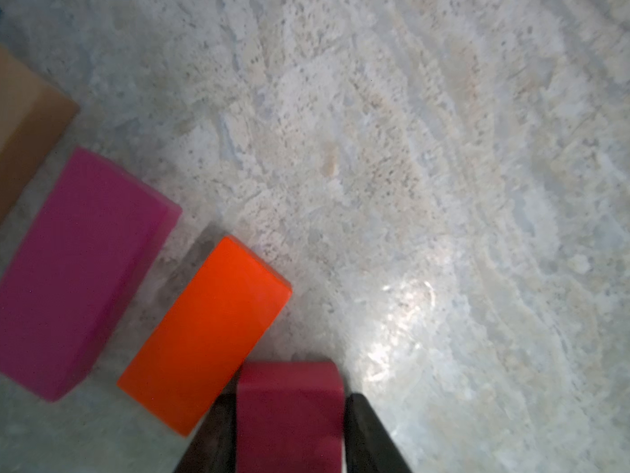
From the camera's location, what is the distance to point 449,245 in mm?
101

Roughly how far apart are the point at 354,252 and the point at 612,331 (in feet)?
0.300

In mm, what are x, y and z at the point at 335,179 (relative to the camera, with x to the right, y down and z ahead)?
(6, -16, 95)

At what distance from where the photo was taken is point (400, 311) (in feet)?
0.328

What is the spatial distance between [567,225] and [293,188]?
0.090 m

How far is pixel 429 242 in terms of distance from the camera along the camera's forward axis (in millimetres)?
100

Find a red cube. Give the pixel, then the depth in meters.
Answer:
(290, 424), 0.081 meters

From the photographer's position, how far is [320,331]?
97 mm

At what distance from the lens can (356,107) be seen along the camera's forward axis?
0.311ft

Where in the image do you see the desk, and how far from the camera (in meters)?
(516, 195), 0.103 meters

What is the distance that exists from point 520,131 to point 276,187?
0.262ft

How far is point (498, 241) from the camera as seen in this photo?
4.07 inches

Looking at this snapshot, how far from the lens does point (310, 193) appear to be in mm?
94

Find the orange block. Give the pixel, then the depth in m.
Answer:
(206, 331), 0.079 m

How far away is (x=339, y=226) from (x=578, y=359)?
0.300 ft

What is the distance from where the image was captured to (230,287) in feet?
0.261

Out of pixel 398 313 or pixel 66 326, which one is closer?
pixel 66 326

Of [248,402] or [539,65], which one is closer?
[248,402]

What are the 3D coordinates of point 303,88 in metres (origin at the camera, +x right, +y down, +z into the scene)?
(-0.004, -0.042, 0.092)
